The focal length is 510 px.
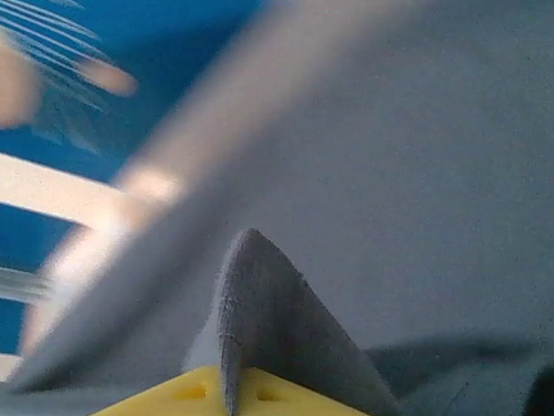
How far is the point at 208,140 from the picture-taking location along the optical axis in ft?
1.848

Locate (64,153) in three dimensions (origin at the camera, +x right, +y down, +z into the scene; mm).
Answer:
(-249, -64, 569)

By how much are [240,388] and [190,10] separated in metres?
0.384

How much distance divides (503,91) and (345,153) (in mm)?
156

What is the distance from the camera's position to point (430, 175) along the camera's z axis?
406 millimetres

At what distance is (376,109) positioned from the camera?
1.559ft

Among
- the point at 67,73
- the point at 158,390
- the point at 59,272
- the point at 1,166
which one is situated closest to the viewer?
the point at 158,390

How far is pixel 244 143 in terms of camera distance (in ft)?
1.867

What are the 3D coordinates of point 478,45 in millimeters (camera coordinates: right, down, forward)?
(154, -124, 402)

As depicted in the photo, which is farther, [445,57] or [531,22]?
[445,57]

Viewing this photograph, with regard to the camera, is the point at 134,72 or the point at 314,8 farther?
the point at 134,72

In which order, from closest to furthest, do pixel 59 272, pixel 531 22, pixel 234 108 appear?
pixel 531 22 → pixel 234 108 → pixel 59 272

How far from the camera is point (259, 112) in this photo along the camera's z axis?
1.723ft

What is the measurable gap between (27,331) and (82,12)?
2.225 feet

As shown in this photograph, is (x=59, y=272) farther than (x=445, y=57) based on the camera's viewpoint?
Yes

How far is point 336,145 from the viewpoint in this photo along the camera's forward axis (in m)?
0.507

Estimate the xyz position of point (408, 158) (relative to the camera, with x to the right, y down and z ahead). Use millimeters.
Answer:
(107, -41, 428)

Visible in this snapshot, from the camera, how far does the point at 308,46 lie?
1.474 ft

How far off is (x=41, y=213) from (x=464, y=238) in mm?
570

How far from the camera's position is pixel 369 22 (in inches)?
16.95

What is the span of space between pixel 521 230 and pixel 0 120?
1.627 feet

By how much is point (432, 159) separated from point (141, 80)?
0.273 metres

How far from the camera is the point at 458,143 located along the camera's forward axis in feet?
1.288
